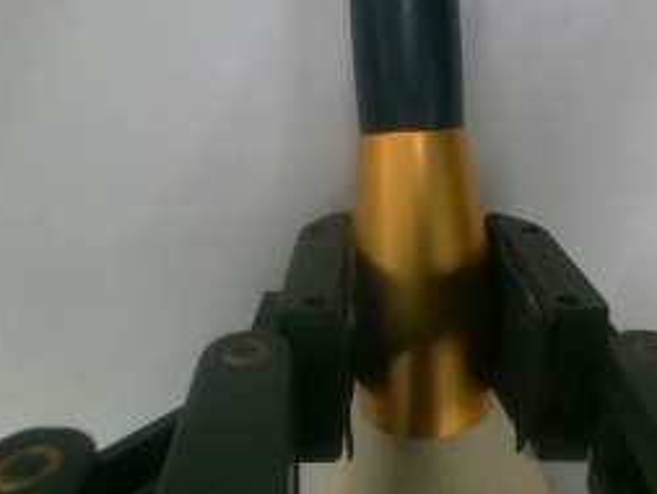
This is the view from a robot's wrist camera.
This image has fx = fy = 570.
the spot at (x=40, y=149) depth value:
4.0 inches
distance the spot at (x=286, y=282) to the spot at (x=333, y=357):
0.5 inches
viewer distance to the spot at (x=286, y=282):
3.0 inches
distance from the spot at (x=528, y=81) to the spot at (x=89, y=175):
3.2 inches
